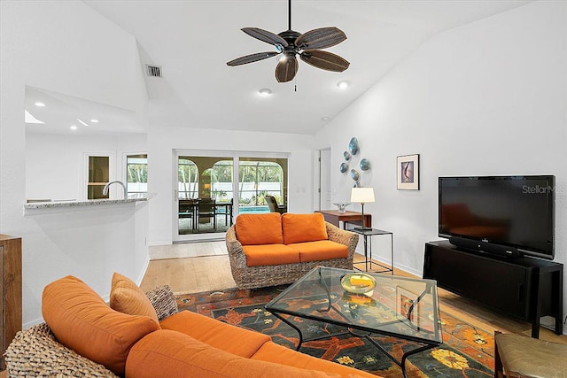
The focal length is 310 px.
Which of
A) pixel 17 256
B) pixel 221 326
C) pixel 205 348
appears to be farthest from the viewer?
pixel 17 256

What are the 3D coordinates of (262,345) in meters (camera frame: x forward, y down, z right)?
(1.53, 0.78, -0.10)

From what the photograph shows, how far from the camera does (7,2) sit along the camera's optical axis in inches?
92.7

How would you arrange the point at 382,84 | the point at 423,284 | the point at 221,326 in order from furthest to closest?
the point at 382,84 → the point at 423,284 → the point at 221,326

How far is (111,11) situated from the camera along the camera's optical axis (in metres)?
3.19

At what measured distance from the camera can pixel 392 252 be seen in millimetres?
4395

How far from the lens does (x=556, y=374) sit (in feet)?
4.70

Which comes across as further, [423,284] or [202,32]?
[202,32]

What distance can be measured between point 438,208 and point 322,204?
12.5 ft

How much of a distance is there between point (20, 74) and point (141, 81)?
1.82 meters

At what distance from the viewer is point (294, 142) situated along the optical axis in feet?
24.1

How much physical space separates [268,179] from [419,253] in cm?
395

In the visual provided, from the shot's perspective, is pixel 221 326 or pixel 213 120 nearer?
pixel 221 326

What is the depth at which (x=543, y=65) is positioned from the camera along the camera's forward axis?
2801 millimetres

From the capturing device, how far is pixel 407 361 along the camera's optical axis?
7.07ft

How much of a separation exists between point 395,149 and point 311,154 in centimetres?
303

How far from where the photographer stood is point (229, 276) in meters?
4.18

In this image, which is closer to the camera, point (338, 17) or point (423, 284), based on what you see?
point (423, 284)

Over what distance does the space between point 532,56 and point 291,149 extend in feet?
16.2

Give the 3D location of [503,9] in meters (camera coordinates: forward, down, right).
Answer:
(3.06, -1.80, 2.20)

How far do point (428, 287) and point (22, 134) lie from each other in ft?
11.4

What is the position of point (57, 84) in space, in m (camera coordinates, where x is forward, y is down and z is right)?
(2.79, -0.95, -2.06)

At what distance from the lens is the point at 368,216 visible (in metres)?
5.15
